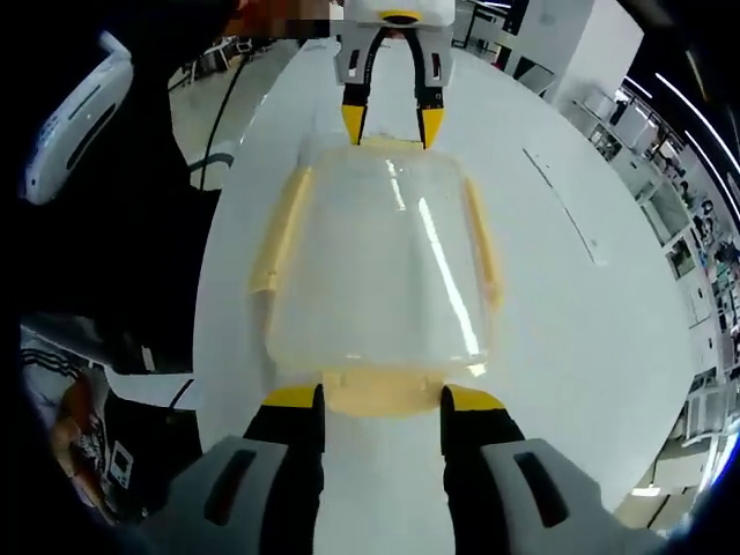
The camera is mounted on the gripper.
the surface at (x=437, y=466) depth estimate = 174 mm.
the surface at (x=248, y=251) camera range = 248 mm.
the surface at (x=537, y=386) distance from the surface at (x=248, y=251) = 362 mm.
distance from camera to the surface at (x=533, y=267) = 280 mm.
